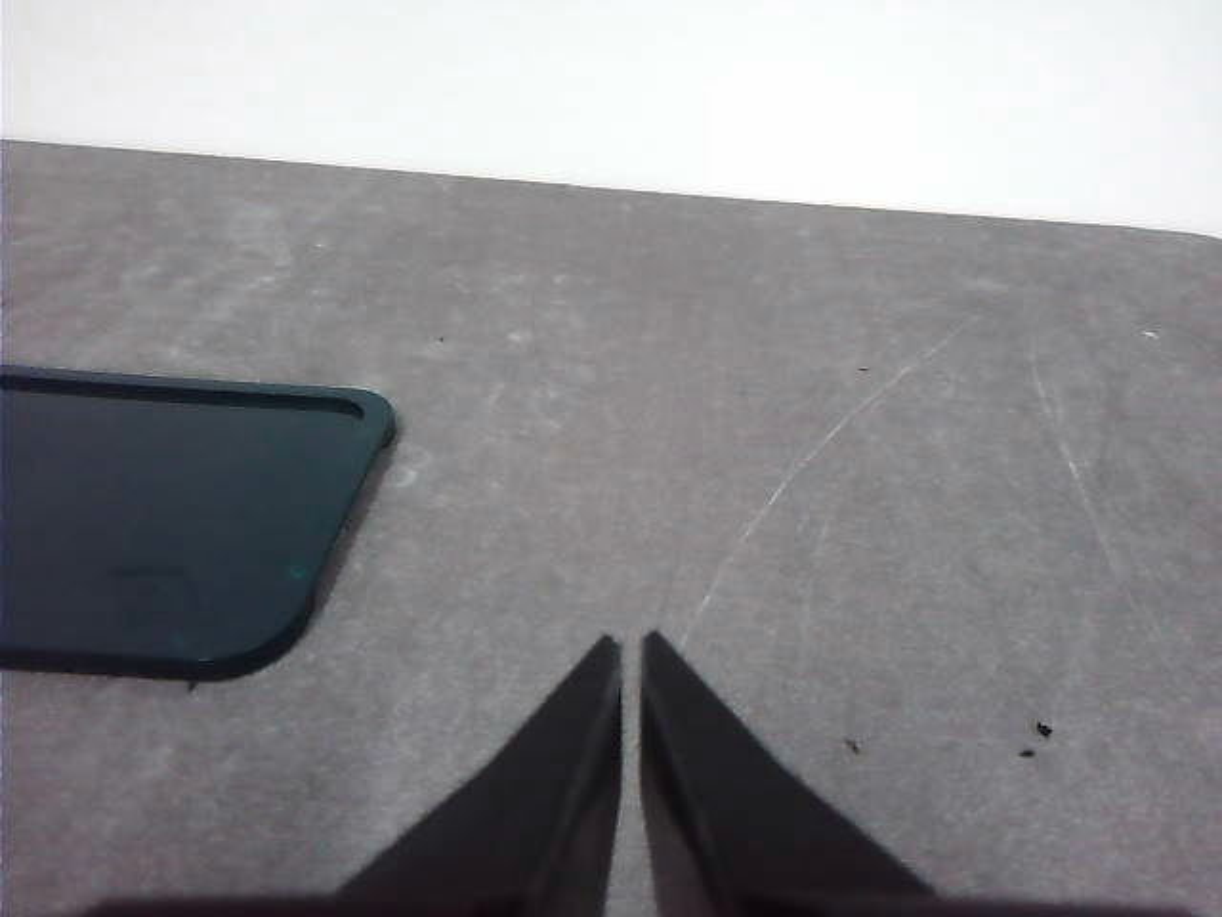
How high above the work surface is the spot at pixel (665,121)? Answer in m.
0.055m.
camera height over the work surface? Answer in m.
0.209m.
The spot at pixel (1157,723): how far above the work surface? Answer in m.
0.000m.
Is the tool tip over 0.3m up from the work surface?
No.
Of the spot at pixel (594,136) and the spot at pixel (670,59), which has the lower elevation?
The spot at pixel (594,136).
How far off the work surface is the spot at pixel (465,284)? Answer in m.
0.000m.
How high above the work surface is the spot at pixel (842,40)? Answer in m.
0.120m.
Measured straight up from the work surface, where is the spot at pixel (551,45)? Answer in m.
0.100m.
